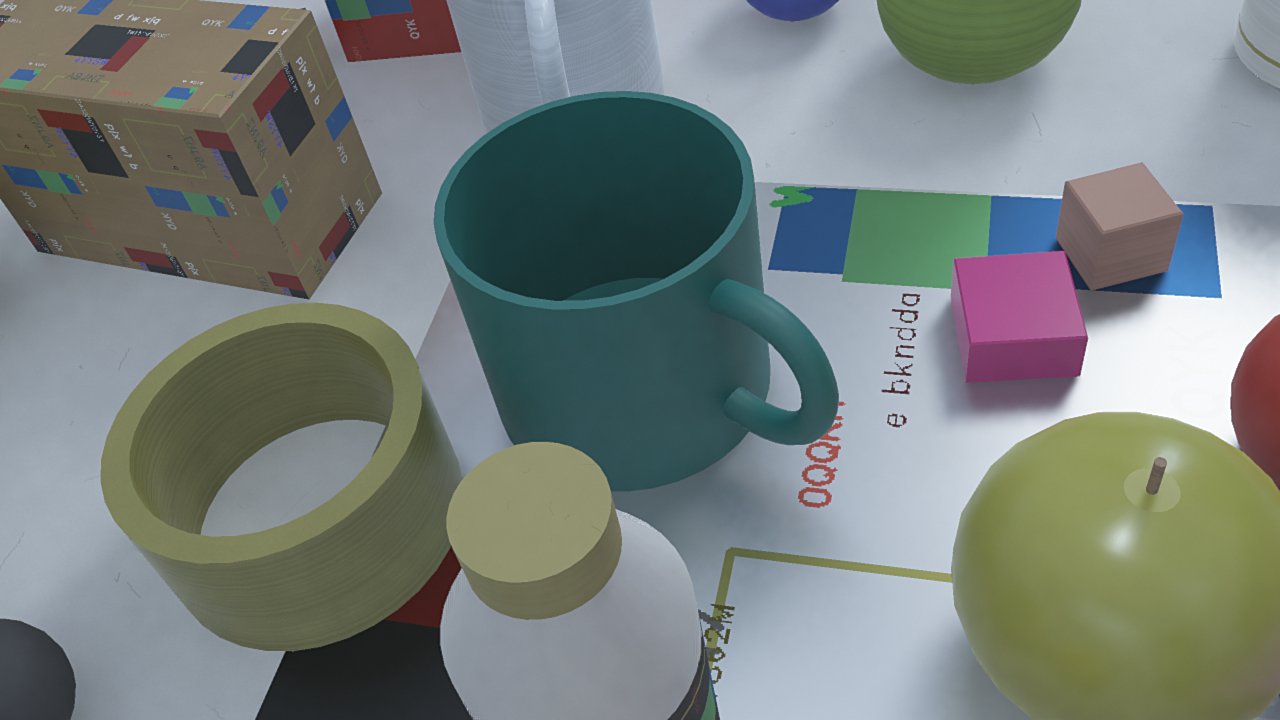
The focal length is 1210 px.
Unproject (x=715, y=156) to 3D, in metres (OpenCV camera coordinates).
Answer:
(0.022, -0.060, 0.359)

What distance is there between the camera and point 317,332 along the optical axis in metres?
0.369

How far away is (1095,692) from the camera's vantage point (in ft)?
0.846

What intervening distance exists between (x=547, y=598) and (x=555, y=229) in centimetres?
20.4

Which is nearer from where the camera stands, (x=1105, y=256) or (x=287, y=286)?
(x=1105, y=256)

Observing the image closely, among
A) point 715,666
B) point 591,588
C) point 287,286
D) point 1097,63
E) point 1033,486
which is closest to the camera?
point 591,588

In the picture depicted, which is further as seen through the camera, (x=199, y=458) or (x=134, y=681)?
(x=199, y=458)

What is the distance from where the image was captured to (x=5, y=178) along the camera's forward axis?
45.0cm

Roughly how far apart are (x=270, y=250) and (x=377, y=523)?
143mm

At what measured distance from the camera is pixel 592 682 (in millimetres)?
225

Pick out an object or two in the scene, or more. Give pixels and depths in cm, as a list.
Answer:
- mug (610, 234): 40.6 cm

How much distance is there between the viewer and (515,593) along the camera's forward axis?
0.690ft

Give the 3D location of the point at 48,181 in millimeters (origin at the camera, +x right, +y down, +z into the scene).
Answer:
(-215, -65, 441)

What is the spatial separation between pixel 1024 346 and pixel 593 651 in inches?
7.71

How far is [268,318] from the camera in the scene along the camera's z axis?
370 millimetres

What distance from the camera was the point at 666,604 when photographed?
234 mm

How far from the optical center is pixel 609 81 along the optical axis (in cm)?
45.7

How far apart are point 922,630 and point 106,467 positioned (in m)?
0.229
